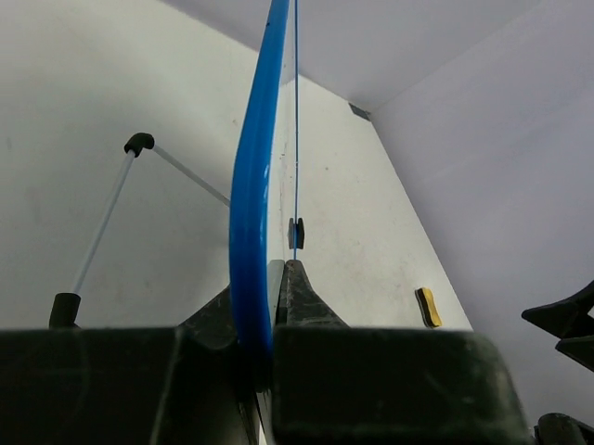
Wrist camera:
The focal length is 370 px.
(1) What is the depth value of the point at (264, 333)? No need to be exact.
Solution: 3 in
(2) Which one is farther, camera-wise: the point at (531, 273) or the point at (259, 182)?
Solution: the point at (531, 273)
(3) Please tell me whether the point at (98, 73) or the point at (250, 422) is farther from the camera.
Solution: the point at (98, 73)
